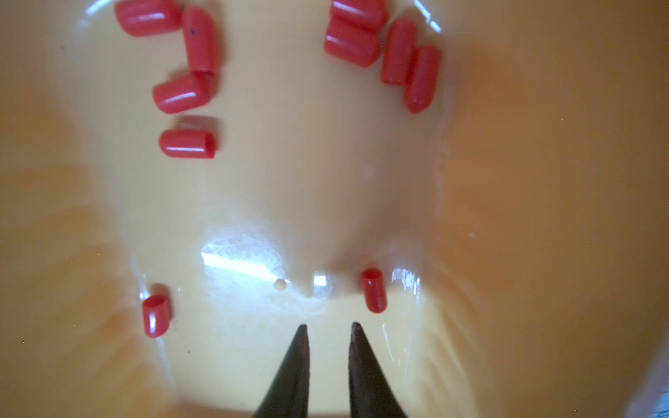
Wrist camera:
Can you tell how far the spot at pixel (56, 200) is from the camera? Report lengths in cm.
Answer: 8.3
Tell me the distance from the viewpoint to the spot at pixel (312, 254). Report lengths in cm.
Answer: 10.5
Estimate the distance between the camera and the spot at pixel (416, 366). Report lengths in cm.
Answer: 12.2
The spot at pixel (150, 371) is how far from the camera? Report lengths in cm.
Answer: 11.9
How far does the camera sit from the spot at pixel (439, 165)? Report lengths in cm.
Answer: 9.1
